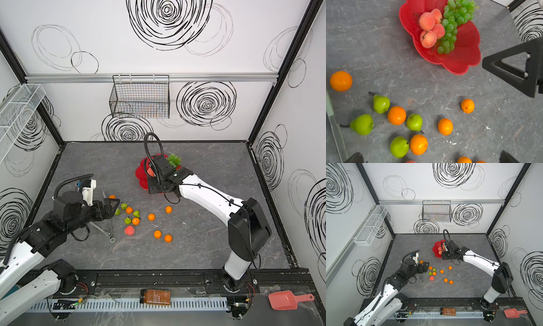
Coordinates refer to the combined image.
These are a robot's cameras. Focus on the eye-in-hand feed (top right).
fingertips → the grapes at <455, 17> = 40.4 cm
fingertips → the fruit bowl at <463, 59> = 34.2 cm
